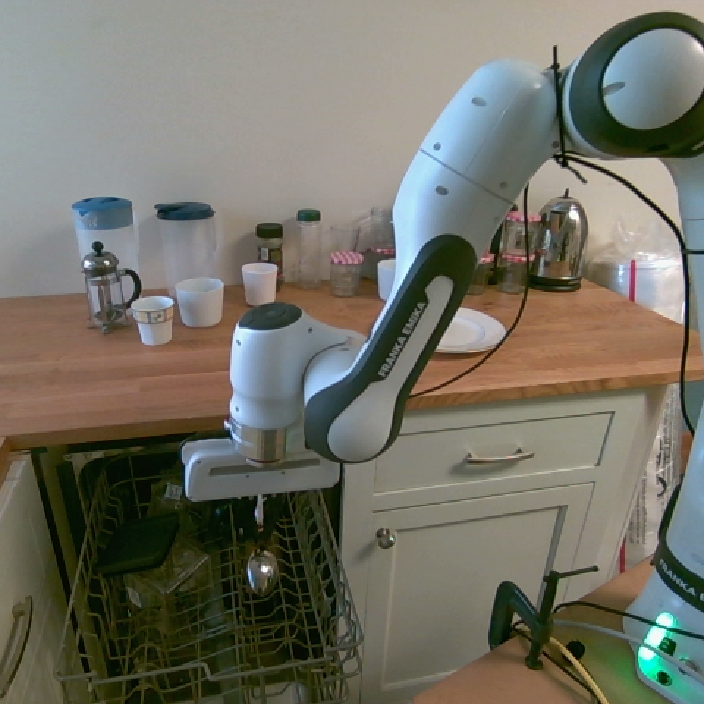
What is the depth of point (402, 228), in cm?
57.8
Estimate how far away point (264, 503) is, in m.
0.79
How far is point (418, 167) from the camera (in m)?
0.57
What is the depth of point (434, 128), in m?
0.57
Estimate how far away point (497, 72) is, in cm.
53.4
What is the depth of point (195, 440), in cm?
72.0
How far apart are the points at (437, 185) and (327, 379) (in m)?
0.22
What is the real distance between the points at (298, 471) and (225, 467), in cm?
9.5
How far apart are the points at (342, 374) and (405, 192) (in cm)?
19.3
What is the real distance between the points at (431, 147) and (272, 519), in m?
0.51
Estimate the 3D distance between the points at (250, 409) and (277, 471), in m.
0.11
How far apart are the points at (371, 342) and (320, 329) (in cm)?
10.4
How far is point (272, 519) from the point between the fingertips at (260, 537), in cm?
4.5
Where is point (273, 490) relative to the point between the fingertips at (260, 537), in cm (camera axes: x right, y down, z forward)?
2.0, -8.0, -6.1
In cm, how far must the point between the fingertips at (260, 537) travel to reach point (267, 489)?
10.6
